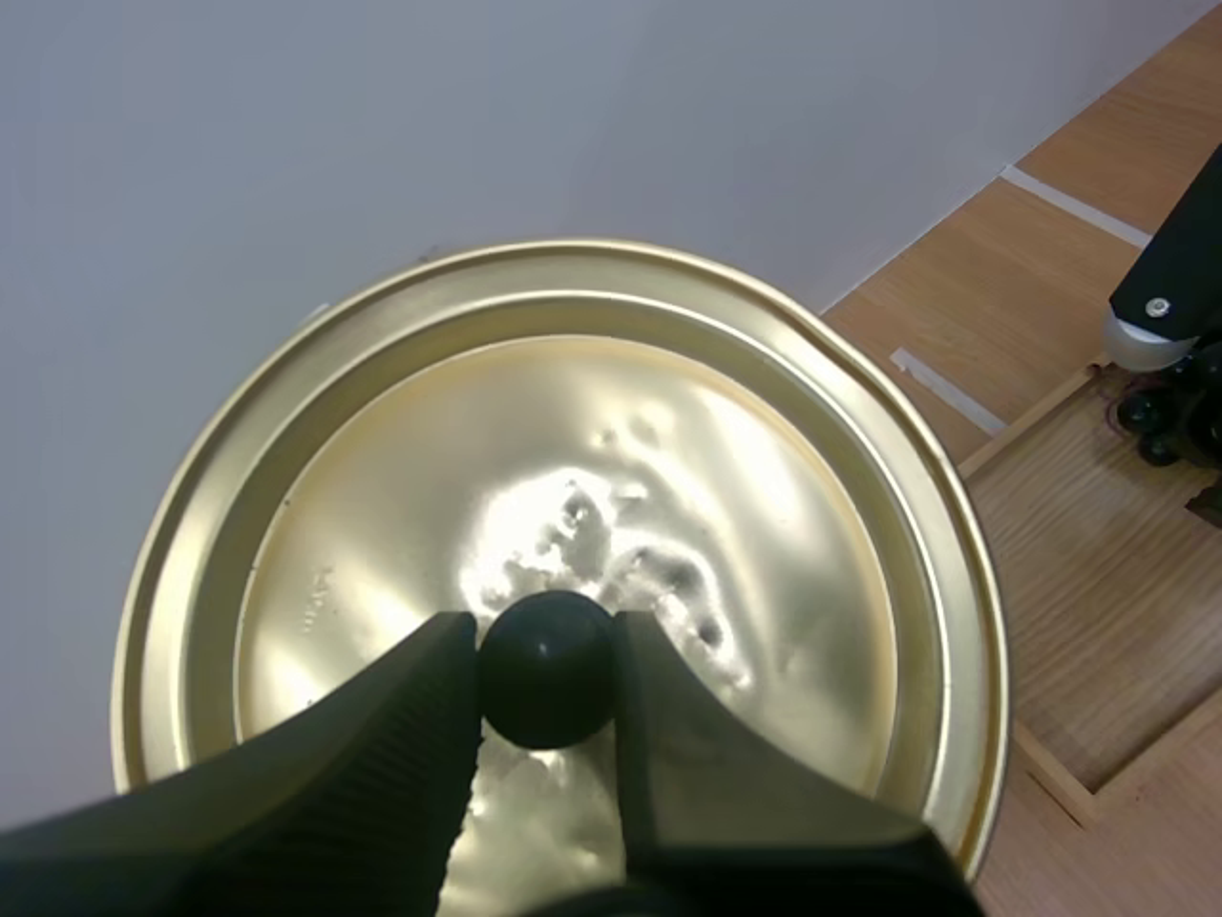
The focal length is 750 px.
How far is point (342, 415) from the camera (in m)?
0.164
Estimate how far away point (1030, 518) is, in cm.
40.3
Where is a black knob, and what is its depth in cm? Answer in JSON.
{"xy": [545, 654], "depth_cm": 12.1}
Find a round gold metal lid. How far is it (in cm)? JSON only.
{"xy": [617, 421], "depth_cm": 16.3}
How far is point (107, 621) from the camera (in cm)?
33.7
